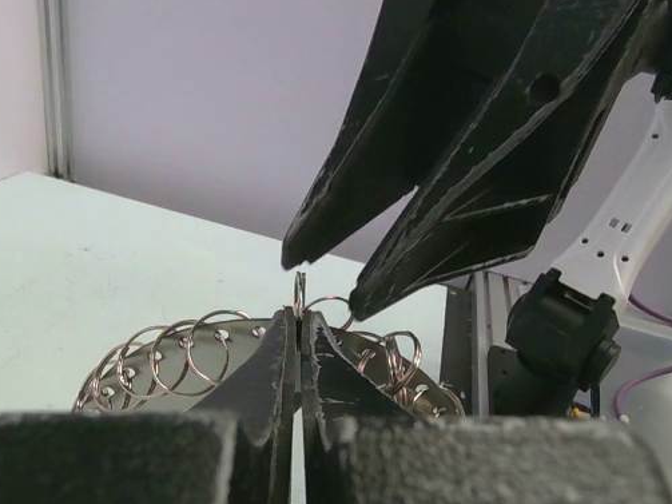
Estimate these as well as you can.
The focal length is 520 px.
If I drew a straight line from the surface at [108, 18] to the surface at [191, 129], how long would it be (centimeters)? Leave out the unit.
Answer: 20.5
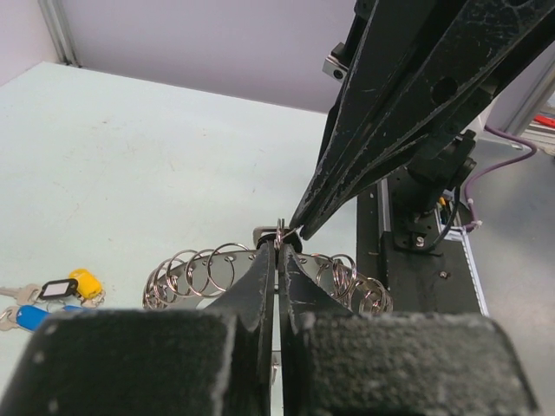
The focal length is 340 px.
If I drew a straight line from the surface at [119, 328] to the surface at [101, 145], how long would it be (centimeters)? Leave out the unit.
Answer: 61.6
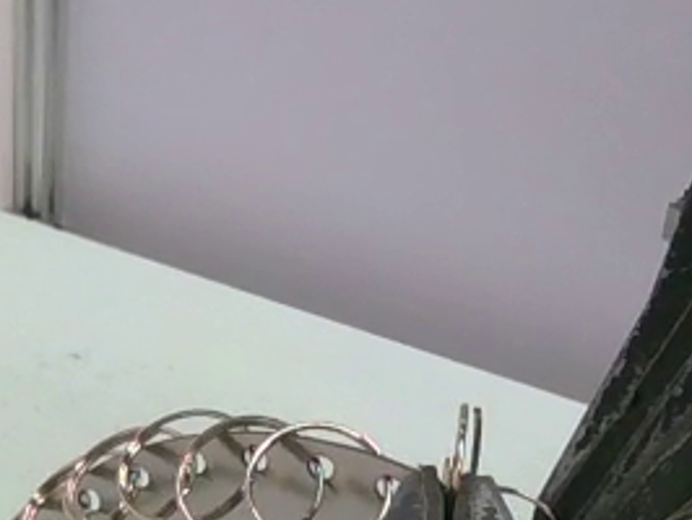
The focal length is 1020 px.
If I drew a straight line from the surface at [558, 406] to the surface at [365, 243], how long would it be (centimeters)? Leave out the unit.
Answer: 23.0
